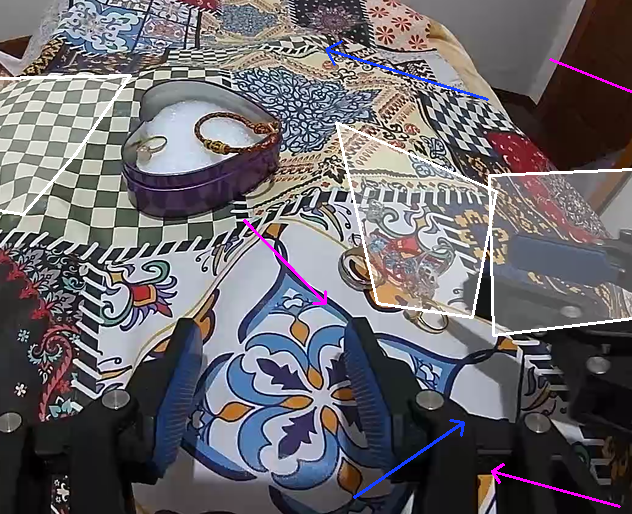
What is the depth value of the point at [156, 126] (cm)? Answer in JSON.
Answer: {"estimate_cm": 22.5}
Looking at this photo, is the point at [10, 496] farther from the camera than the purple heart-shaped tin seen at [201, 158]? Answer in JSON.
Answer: {"estimate": false}
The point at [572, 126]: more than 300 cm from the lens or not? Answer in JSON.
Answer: {"estimate": false}
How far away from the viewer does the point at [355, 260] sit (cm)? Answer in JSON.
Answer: {"estimate_cm": 17.8}
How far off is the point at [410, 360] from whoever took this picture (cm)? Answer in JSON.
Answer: {"estimate_cm": 14.6}
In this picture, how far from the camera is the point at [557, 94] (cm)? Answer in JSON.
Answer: {"estimate_cm": 163.1}
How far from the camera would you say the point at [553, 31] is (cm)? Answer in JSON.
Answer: {"estimate_cm": 151.7}
